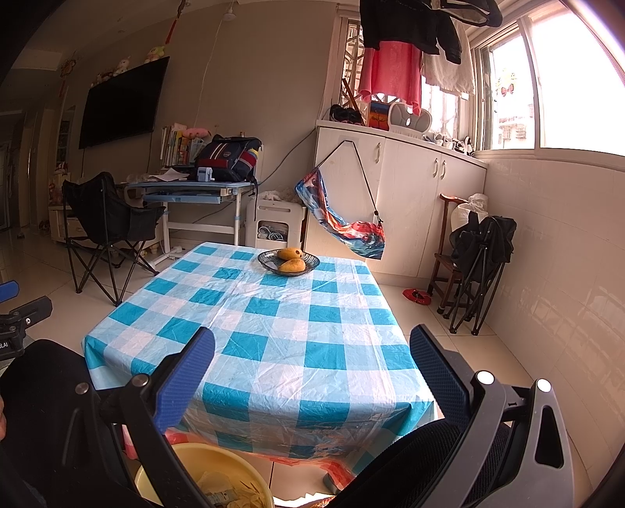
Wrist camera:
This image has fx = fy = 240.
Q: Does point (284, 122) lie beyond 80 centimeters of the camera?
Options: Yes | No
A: Yes
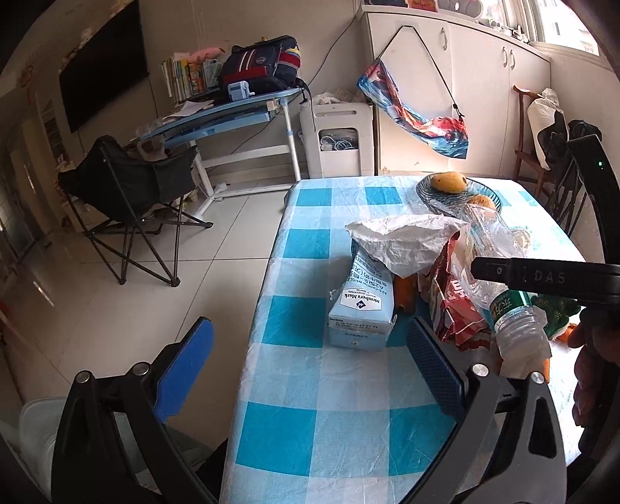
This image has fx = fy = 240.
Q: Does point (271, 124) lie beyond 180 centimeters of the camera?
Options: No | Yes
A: No
